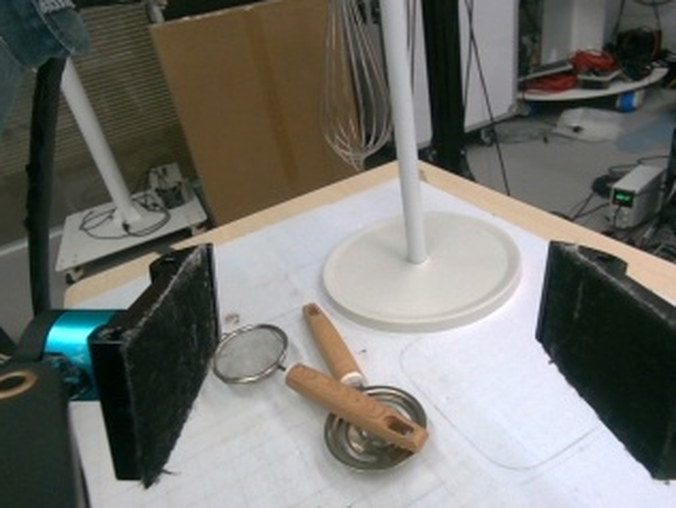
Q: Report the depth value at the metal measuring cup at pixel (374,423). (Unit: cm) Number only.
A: 31.4
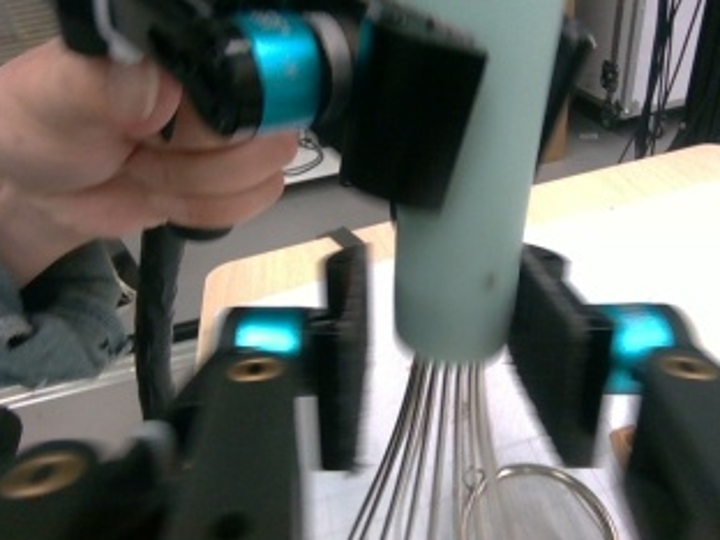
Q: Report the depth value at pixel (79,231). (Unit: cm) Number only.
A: 18.4
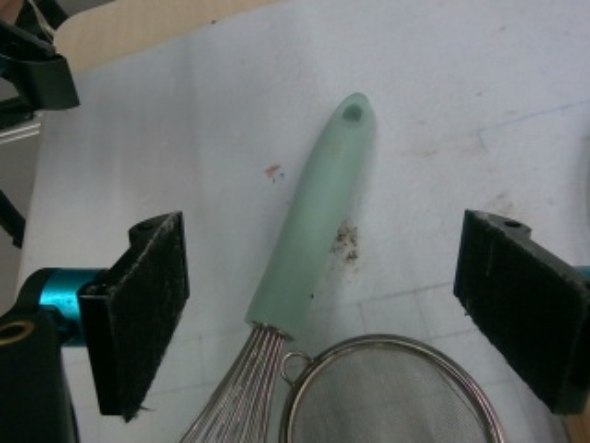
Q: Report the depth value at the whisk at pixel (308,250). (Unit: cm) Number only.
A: 16.0
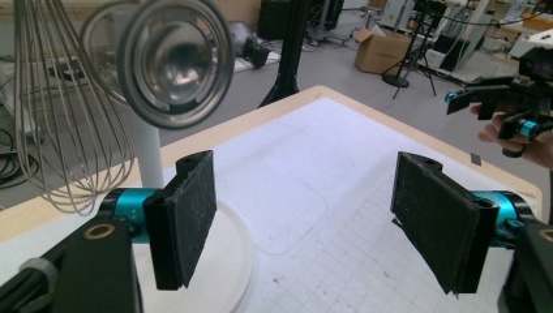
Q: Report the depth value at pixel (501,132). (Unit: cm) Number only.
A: 32.3
